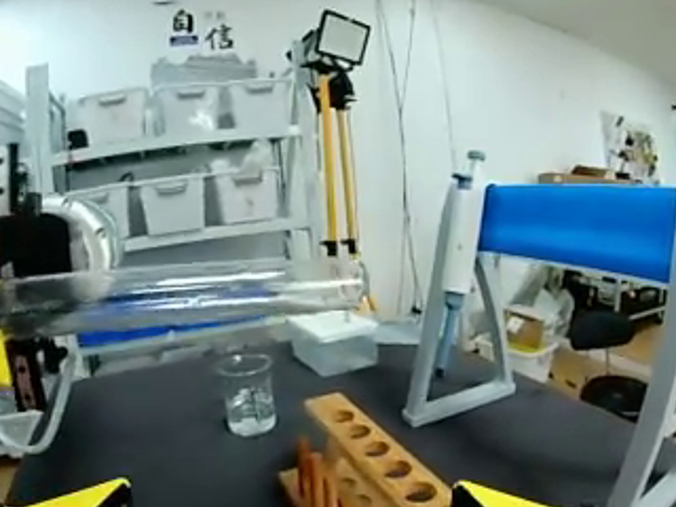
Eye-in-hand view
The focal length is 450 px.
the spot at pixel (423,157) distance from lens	2.91 m
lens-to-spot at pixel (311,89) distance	2.05 m
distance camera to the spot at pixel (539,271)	3.25 m
